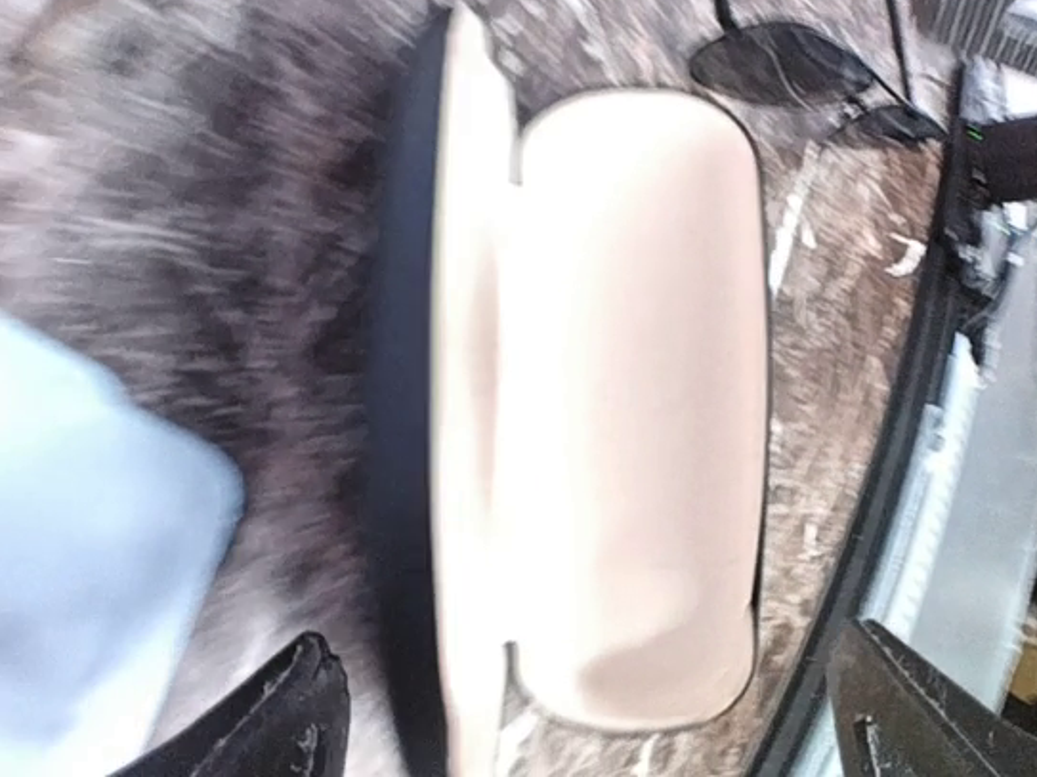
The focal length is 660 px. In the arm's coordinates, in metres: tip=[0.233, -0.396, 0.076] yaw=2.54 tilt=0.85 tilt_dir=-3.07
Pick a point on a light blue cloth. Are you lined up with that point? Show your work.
Light blue cloth: pixel (109, 508)
Going straight down, the gripper lands at: (411, 576)
Gap right in the picture ≈ -0.065 m
Gap up in the picture ≈ 0.021 m
Picture right, in the arm's axes = (cos(yaw), sin(yaw)) = (cos(2.54), sin(2.54)) = (-0.824, 0.566)
Picture up, in the arm's axes = (-sin(yaw), cos(yaw)) = (-0.566, -0.824)
Move = gap right · picture right + gap up · picture up = -0.065 · (-0.824, 0.566) + 0.021 · (-0.566, -0.824) = (0.042, -0.054) m
New position = tip + move = (0.233, -0.396) + (0.042, -0.054) = (0.275, -0.450) m
Distance to move = √(0.042² + (-0.054)²) = 0.068 m
Lined up (within 0.02 m)? 0.068 ≥ 0.02, so no
